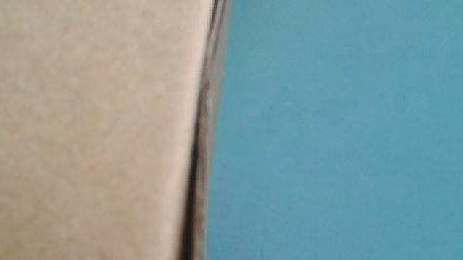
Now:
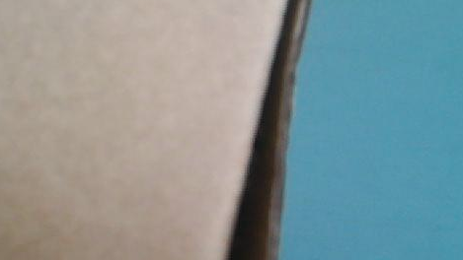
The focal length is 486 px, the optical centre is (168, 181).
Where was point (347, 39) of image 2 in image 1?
[352, 150]
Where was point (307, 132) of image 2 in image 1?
[316, 215]
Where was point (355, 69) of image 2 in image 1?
[357, 172]
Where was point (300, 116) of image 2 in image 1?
[312, 202]
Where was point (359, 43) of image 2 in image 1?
[361, 154]
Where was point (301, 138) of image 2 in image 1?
[311, 219]
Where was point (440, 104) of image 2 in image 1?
[420, 206]
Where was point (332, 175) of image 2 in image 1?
[332, 250]
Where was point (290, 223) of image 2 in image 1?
out of view
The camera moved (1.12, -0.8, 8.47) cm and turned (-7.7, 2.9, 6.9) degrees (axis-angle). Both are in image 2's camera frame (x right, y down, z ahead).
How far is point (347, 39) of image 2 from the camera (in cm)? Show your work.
In image 1: (352, 150)
Lens distortion: small
Without the rotation = (352, 150) rotated by (7.7, -2.9, -6.9) degrees = (319, 64)
Parallax in x = 319 - 347 = -28 px
Pixels from centre = 319 - 168 = 151 px
Depth = (focal length * move right - pixels from centre * move ahead) / parallax = (486 * 1.12 - 151 * 8.47) / (-28) = (544.32 - 1278.97) / (-28) = -734.65 / (-28) = 26.2 cm
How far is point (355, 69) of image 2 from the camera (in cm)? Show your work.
In image 1: (357, 172)
Lens distortion: small
Without the rotation = (357, 172) rotated by (7.7, -2.9, -6.9) degrees = (325, 86)
Parallax in x = 325 - 355 = -30 px
Pixels from centre = 325 - 168 = 157 px
Depth = (focal length * move right - pixels from centre * move ahead) / parallax = (486 * 1.12 - 157 * 8.47) / (-30) = (544.32 - 1329.79) / (-30) = -785.47 / (-30) = 26.2 cm
